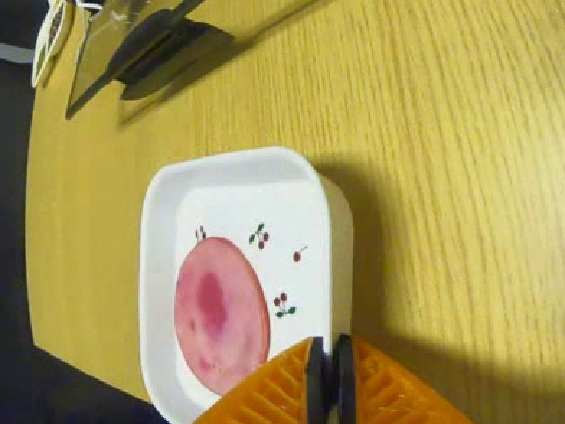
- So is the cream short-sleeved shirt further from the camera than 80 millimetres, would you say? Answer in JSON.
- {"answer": null}
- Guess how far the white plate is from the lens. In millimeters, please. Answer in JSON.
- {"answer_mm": 185}
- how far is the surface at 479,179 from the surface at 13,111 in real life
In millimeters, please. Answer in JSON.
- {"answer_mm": 1020}
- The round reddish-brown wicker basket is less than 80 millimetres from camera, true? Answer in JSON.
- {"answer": null}
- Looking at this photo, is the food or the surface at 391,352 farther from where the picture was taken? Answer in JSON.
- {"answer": "food"}
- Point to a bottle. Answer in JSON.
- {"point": null}
